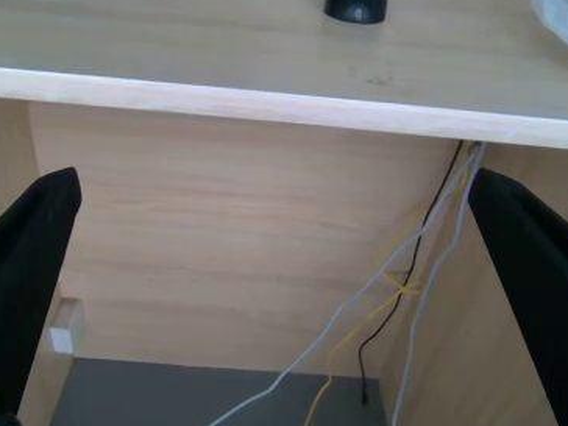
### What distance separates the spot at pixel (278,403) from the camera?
43.2 inches

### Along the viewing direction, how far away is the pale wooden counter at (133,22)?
13.3 inches

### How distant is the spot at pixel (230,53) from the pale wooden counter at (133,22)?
3.2 inches

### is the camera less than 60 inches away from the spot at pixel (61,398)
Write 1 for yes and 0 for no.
1

